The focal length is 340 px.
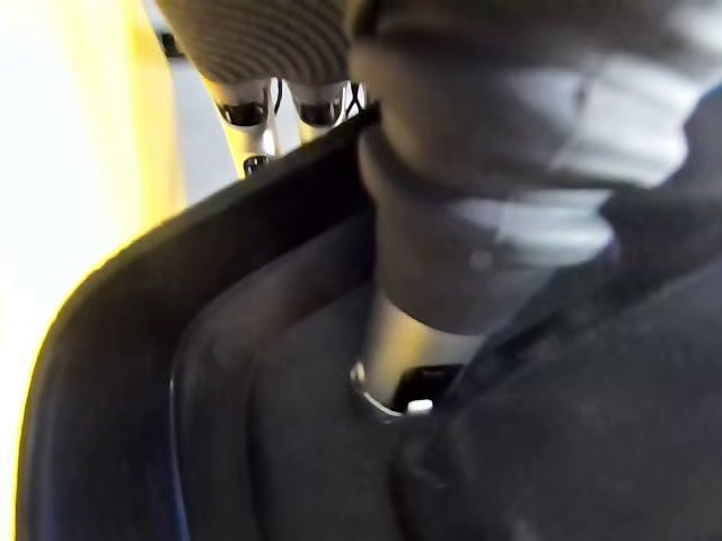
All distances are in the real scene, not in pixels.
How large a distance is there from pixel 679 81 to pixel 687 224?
85 millimetres

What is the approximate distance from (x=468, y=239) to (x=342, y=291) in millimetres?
56

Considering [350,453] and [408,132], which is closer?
[408,132]

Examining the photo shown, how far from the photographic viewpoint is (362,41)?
0.064m

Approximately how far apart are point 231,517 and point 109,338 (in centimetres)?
7.2

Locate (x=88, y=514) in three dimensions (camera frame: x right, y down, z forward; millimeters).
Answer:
(-90, 74, 107)

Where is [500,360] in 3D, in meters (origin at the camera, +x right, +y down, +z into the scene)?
(0.034, 0.020, 0.088)

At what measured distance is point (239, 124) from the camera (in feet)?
0.448

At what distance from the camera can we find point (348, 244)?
0.138 metres

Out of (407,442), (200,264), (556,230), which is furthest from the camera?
(200,264)

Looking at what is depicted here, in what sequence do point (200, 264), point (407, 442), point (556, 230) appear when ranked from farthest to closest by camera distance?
point (200, 264) → point (407, 442) → point (556, 230)

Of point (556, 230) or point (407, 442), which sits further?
point (407, 442)

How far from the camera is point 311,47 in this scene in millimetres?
71

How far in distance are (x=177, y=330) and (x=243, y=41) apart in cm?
11.3

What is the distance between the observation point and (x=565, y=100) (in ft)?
0.189

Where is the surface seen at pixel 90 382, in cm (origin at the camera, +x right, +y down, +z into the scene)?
(-7.7, 2.8, 9.3)

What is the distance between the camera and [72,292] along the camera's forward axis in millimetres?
94

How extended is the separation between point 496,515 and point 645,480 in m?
0.036

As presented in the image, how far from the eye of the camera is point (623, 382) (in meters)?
0.079

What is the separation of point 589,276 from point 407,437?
0.072 m

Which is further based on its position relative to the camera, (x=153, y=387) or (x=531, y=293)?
(x=153, y=387)

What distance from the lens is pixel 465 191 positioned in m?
0.067

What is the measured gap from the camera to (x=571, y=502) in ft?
0.234
